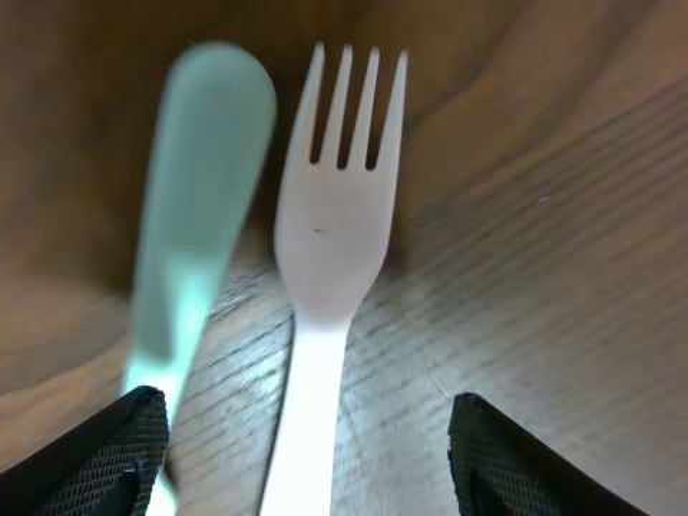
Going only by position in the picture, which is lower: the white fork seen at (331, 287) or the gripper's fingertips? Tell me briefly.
In the picture, the gripper's fingertips appear lower than the white fork seen at (331, 287).
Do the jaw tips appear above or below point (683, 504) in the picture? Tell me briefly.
The jaw tips appear above point (683, 504) in the picture.
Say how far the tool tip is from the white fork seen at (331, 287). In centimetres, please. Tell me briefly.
My estimate: 3.4 centimetres.
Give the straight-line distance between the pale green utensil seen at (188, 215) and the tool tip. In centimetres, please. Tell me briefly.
Close to 5.3 centimetres.
